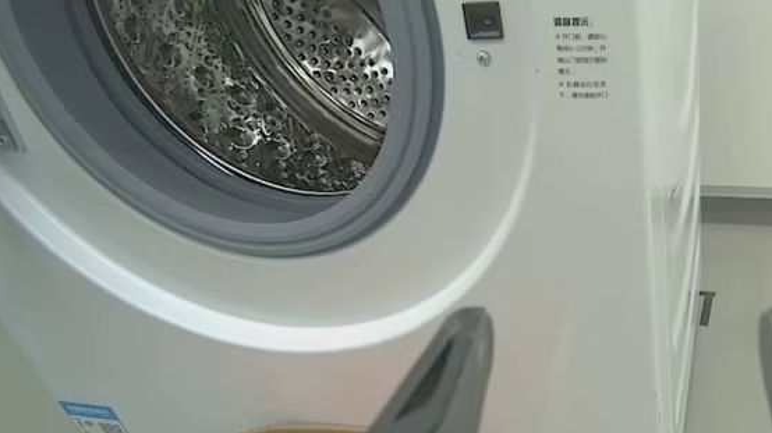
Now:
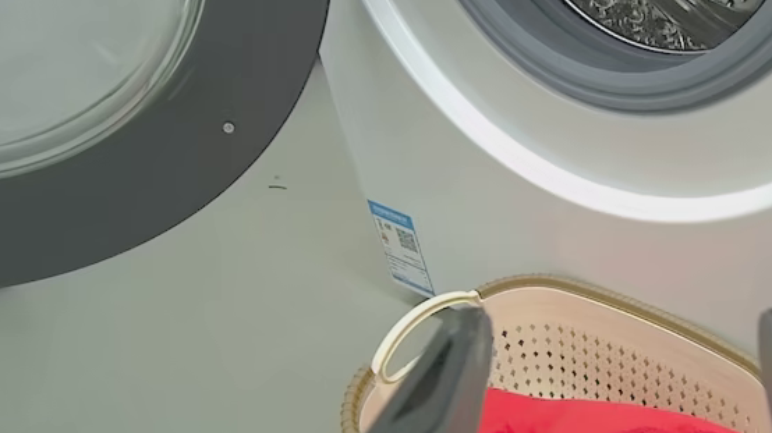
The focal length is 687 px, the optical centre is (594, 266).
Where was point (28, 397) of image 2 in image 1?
out of view
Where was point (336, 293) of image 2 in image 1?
out of view
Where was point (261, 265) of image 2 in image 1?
out of view
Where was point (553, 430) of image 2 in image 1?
out of view
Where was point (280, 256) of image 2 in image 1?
out of view
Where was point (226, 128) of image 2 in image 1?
out of view
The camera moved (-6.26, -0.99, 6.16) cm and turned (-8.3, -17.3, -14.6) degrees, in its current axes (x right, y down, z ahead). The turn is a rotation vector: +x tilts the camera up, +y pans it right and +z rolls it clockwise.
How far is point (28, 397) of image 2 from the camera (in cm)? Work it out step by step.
Same point in image 1: out of view, so can't triangulate
Depth by eye ≈ 66.6 cm
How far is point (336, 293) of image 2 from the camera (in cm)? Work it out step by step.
Same point in image 1: out of view, so can't triangulate
Depth by eye ≈ 76.9 cm
